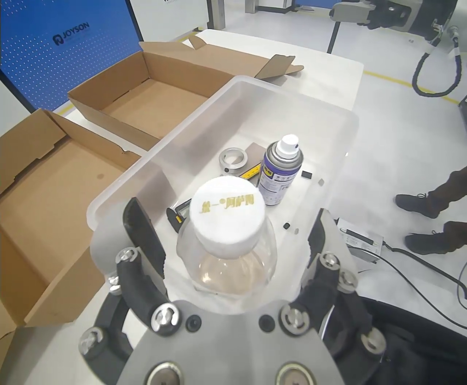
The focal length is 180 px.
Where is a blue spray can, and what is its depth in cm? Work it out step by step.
Location: (278, 176)
Endpoints: (263, 160), (294, 178)
Size in the image = sqrt((294 - 263)^2 + (178 - 160)^2) = 36 px
Actual size ≈ 4.2 cm
Distance = focal length * actual size / size in the image = 180 * 4.2 / 36 = 21.0 cm
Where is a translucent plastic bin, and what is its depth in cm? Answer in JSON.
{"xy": [292, 97], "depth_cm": 25.3}
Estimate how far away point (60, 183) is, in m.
0.296
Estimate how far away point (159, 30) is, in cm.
216.1
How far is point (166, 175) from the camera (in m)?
0.231
